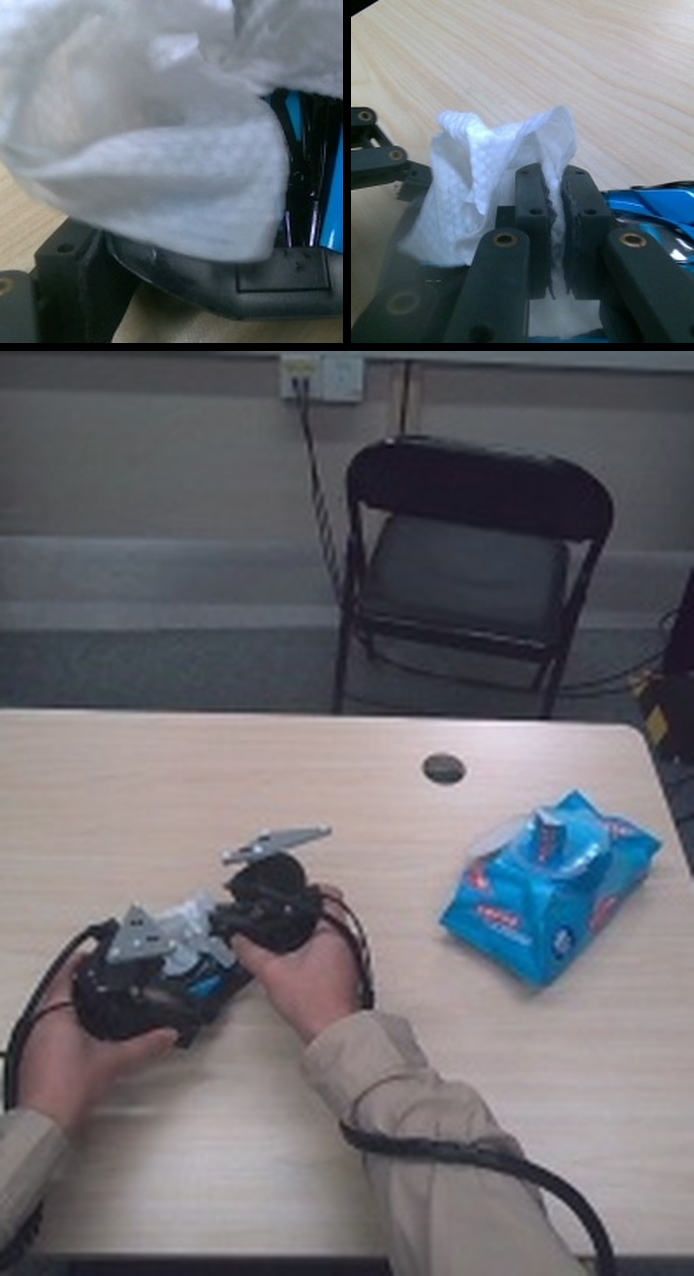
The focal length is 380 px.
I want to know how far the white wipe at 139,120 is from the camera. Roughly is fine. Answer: about 7 cm
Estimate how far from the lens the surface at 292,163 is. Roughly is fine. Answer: about 8 cm
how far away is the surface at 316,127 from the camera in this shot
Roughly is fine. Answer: about 8 cm
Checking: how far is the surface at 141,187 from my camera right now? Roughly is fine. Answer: about 7 cm
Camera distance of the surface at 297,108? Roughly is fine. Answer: about 8 cm
